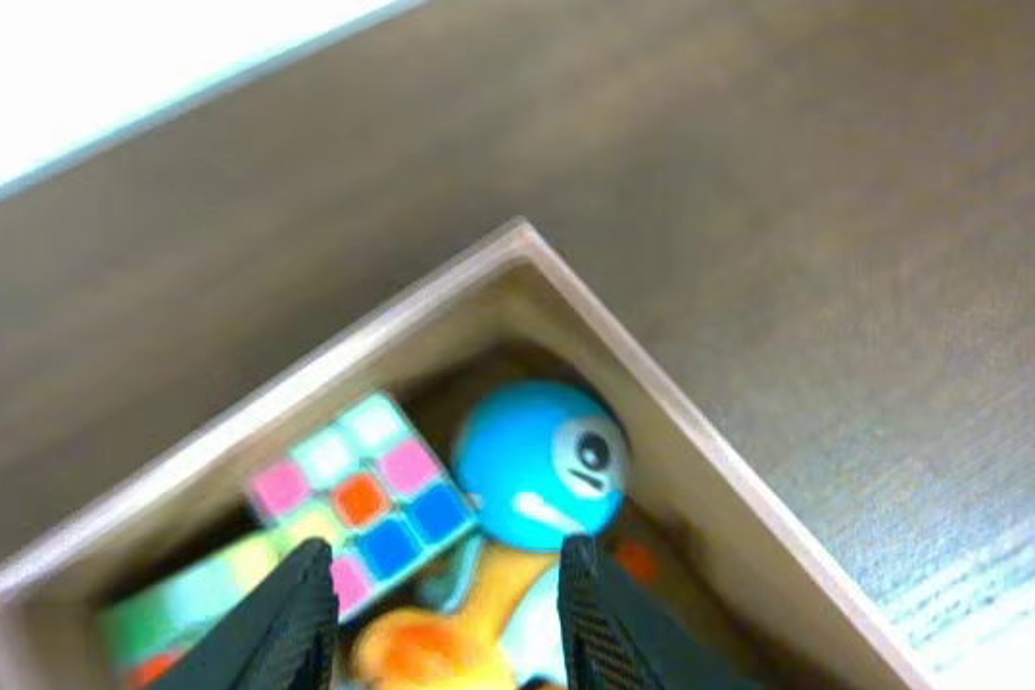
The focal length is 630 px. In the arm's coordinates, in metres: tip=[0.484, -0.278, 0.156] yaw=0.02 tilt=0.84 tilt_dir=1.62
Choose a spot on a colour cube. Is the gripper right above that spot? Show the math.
Colour cube: pixel (360, 491)
Spot straight below the gripper: (460, 582)
Gap right in the picture ≈ -0.033 m
Gap up in the picture ≈ 0.029 m
Picture right, in the arm's axes = (cos(yaw), sin(yaw)) = (cos(0.02), sin(0.02)) = (1.000, 0.020)
Picture up, in the arm's axes = (-sin(yaw), cos(yaw)) = (-0.020, 1.000)
Move = gap right × picture right + gap up × picture up = -0.033 × (1.000, 0.020) + 0.029 × (-0.020, 1.000) = (-0.034, 0.028) m
New position = tip + move = (0.484, -0.278) + (-0.034, 0.028) = (0.450, -0.250) m
Length of the move = √((-0.034)² + 0.028²) = 0.044 m
Lined up (within 0.02 m)? 0.044 ≥ 0.02, so no
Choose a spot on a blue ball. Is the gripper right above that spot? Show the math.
Blue ball: pixel (542, 454)
Spot straight below the gripper: (460, 582)
Gap right in the picture ≈ 0.026 m
Gap up in the picture ≈ 0.037 m
Picture right, in the arm's axes = (cos(yaw), sin(yaw)) = (cos(0.02), sin(0.02)) = (1.000, 0.020)
Picture up, in the arm's axes = (-sin(yaw), cos(yaw)) = (-0.020, 1.000)
Move = gap right × picture right + gap up × picture up = 0.026 × (1.000, 0.020) + 0.037 × (-0.020, 1.000) = (0.025, 0.038) m
New position = tip + move = (0.484, -0.278) + (0.025, 0.038) = (0.509, -0.240) m
Length of the move = √(0.025² + 0.038²) = 0.045 m
Lined up (within 0.02 m)? 0.045 ≥ 0.02, so no
